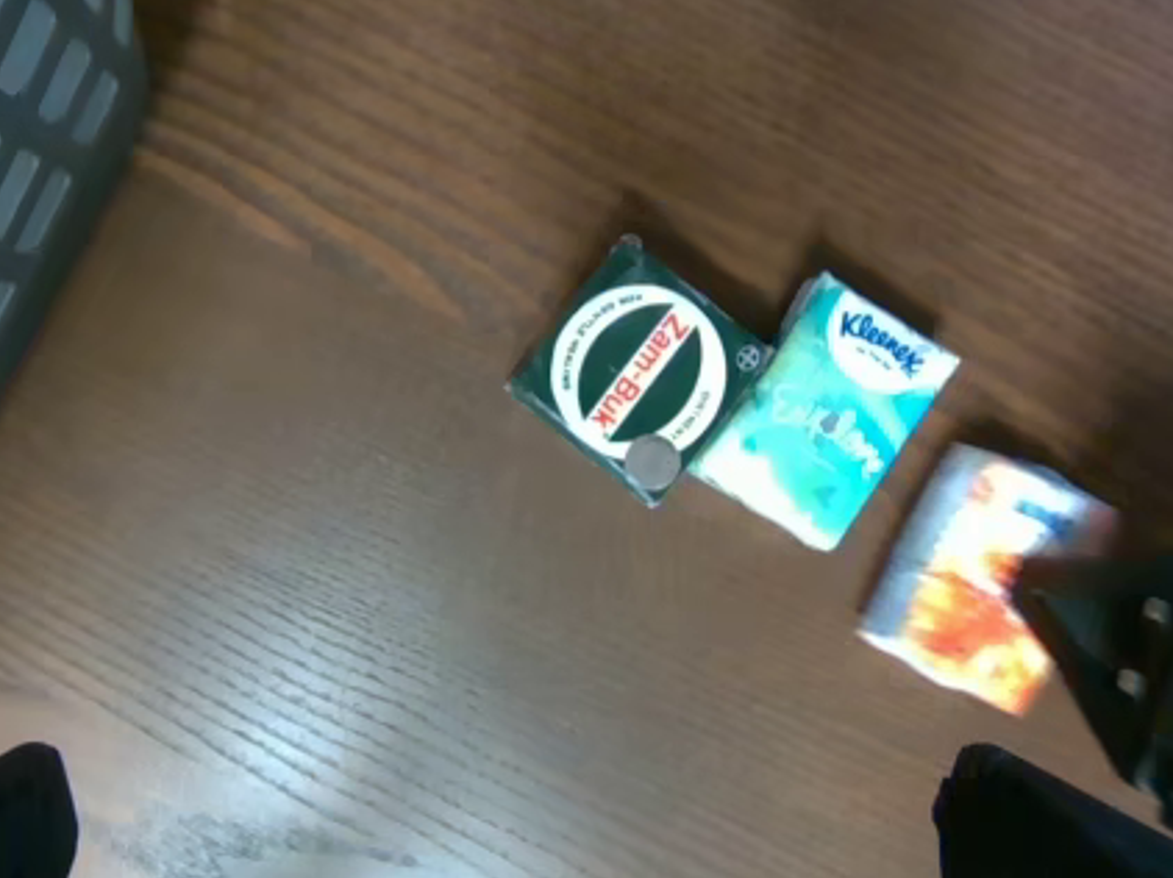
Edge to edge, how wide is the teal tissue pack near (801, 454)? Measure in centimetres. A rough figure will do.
5 centimetres
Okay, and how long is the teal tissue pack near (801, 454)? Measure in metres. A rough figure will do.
0.07 metres
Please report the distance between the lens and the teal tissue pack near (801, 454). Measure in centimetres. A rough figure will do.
28 centimetres
